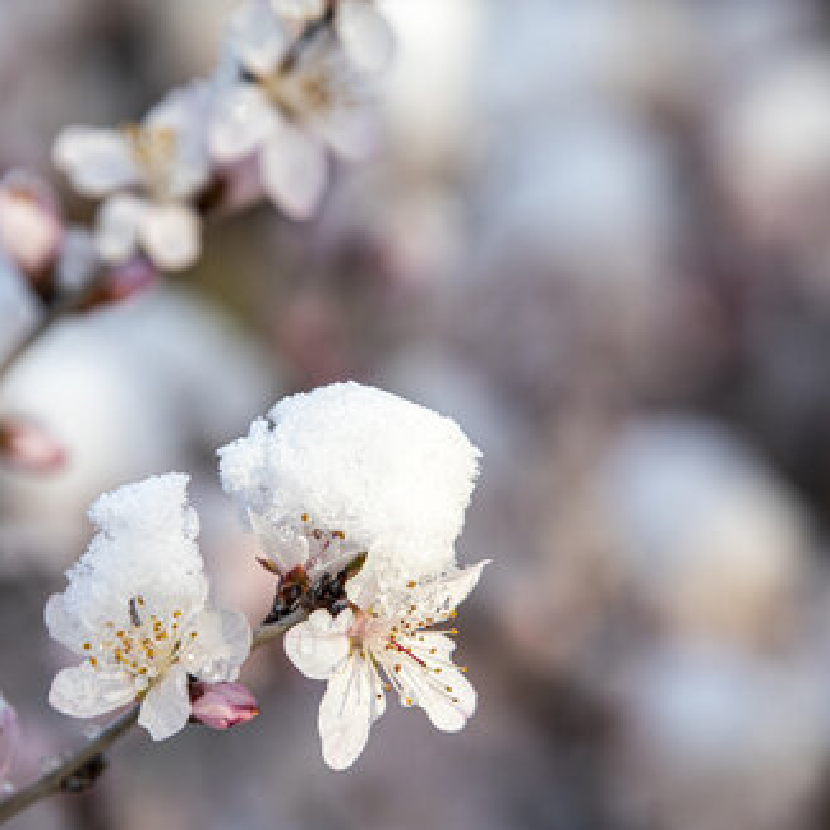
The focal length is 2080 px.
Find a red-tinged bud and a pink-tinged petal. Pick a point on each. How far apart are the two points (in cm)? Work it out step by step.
Red-tinged bud: at (24, 223), depth ≈ 24.1 cm
Pink-tinged petal: at (348, 711), depth ≈ 17.9 cm
Offset across the image ≈ 6.1 cm
Depth offset = 24.1 - 17.9 = 6.2 cm
Distance = sqrt(offset across the image^2 + depth offset^2) = sqrt(6.1^2 + 6.2^2) = 8.7 cm
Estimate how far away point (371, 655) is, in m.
0.183
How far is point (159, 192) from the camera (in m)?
0.243
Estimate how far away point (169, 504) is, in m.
0.180
